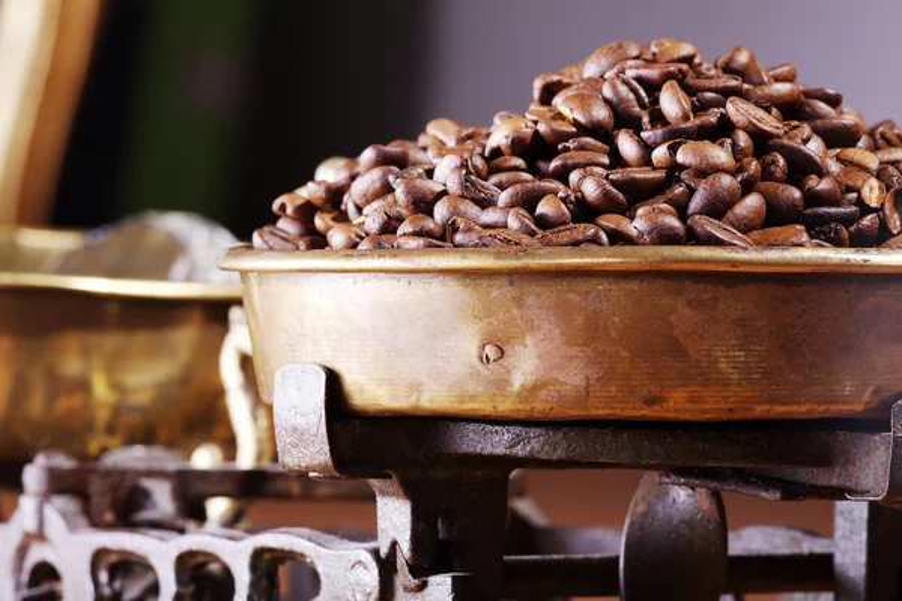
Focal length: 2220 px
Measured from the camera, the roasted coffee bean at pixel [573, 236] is 36.9 centimeters away.
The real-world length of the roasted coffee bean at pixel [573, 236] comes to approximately 1.2 centimeters.
